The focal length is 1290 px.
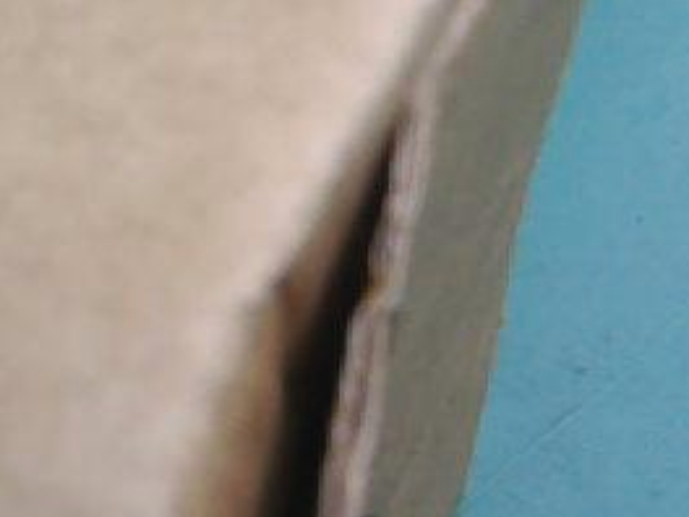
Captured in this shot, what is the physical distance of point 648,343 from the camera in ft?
0.859

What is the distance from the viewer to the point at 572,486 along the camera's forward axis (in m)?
0.248

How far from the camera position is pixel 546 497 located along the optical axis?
247 mm

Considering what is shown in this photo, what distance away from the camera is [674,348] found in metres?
0.261

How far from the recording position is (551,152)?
28.3cm

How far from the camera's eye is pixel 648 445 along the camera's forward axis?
252 mm

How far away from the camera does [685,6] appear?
0.985 feet

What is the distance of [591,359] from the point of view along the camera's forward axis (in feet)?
0.855

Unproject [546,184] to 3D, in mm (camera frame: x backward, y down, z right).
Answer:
(-279, -16, 43)

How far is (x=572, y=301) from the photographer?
26.6 centimetres
